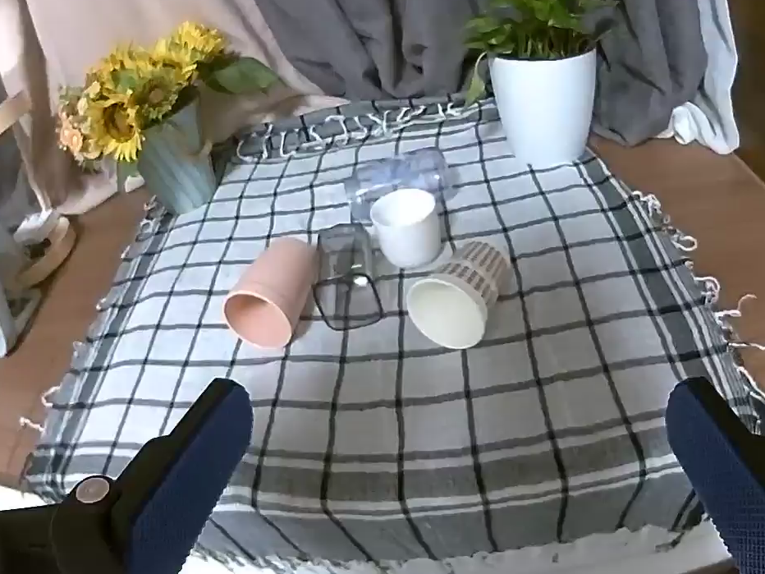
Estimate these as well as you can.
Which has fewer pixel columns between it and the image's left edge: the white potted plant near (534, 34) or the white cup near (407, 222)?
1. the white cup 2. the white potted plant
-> 1. the white cup
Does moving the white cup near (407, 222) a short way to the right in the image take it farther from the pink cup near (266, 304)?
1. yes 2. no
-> 1. yes
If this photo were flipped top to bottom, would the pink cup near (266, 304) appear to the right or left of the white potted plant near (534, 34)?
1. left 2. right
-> 1. left
